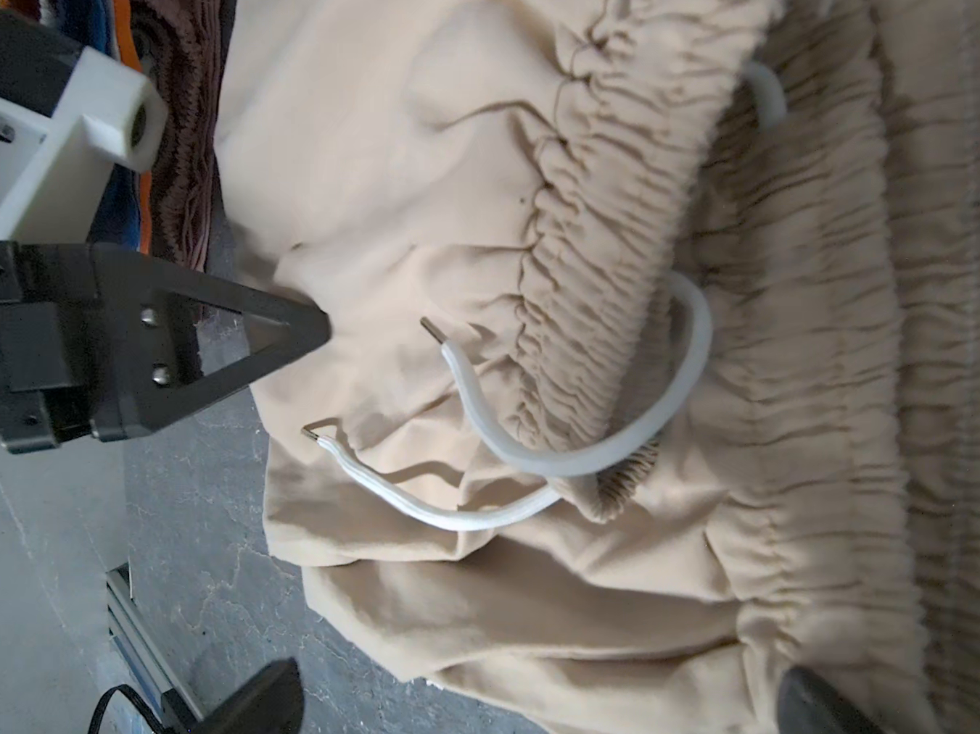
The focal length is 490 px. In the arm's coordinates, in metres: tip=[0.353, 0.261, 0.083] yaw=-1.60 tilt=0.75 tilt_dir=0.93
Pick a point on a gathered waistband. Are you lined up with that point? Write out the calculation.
Gathered waistband: pixel (814, 351)
Spot straight below the gripper: (632, 605)
Gap right in the picture: about 0.040 m
Gap up in the picture: about 0.060 m
Picture right, in the arm's axes = (cos(yaw), sin(yaw)) = (cos(-1.60), sin(-1.60)) = (-0.029, -1.000)
Picture up, in the arm's axes = (-sin(yaw), cos(yaw)) = (1.000, -0.029)
Move = gap right * picture right + gap up * picture up = 0.040 * (-0.029, -1.000) + 0.060 * (1.000, -0.029) = (0.059, -0.042) m
New position = tip + move = (0.353, 0.261) + (0.059, -0.042) = (0.412, 0.219) m
Distance to move = sqrt(0.059^2 + (-0.042)^2) = 0.072 m
Lined up (within 0.02 m)? 0.072 >= 0.02, so no
